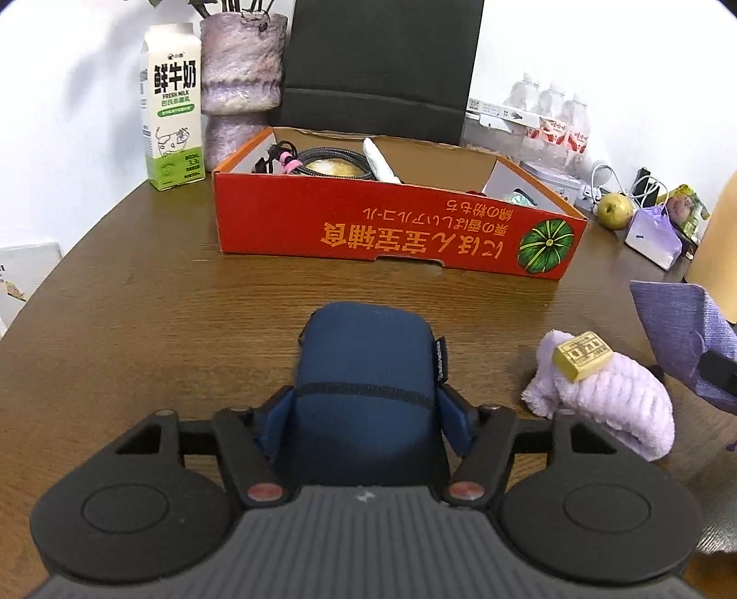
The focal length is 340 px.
more distant of point (635, 152) / point (353, 189): Point (635, 152)
viewer distance to point (374, 183): 238 mm
point (122, 500) z distance from camera: 46 mm
sensor-to-point (222, 338) distance: 198 mm
